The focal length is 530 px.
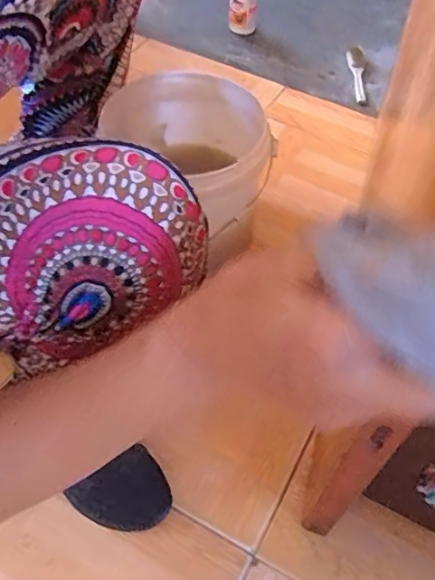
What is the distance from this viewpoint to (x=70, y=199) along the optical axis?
12.12 inches

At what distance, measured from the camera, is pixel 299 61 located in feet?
4.061

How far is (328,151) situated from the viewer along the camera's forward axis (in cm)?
110.4

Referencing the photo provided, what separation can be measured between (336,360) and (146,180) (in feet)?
0.529

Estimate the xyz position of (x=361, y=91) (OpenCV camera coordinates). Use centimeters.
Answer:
(34.1, -47.1, 120.2)

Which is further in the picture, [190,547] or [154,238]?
[190,547]

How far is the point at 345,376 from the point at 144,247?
0.478 feet

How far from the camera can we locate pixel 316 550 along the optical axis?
0.670 meters

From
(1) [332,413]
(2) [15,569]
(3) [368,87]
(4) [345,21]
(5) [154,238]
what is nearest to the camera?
(1) [332,413]

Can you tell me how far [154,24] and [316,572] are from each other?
1294mm

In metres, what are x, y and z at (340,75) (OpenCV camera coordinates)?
(0.302, -0.527, 1.245)

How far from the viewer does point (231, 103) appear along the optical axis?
0.827 meters

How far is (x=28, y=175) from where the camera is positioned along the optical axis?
31.9 cm

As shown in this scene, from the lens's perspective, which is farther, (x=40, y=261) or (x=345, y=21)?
(x=345, y=21)

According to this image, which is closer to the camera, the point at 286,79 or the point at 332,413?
the point at 332,413

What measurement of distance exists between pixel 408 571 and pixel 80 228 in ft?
1.984

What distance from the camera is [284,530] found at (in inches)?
26.93

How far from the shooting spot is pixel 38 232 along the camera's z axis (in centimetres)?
31.1

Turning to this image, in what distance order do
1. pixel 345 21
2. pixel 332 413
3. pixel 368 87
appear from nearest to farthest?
pixel 332 413 < pixel 368 87 < pixel 345 21

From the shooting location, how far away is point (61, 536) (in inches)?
27.28

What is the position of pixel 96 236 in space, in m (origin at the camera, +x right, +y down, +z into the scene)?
(-0.069, -0.031, 0.309)

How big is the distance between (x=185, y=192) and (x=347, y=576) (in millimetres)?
551

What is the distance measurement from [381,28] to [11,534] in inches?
55.19
